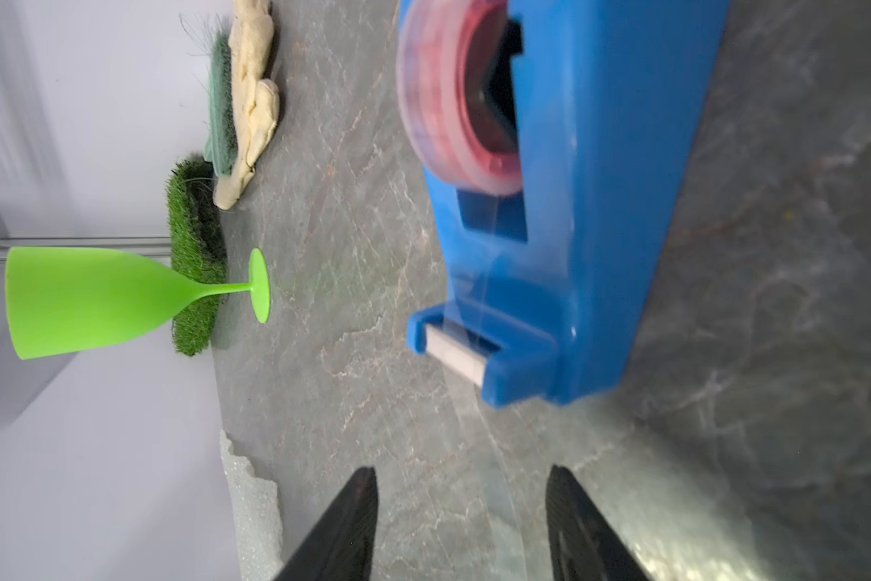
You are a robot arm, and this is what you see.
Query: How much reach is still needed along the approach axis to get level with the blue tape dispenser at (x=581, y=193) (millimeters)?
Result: around 7 mm
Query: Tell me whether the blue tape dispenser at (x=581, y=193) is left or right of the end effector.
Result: right
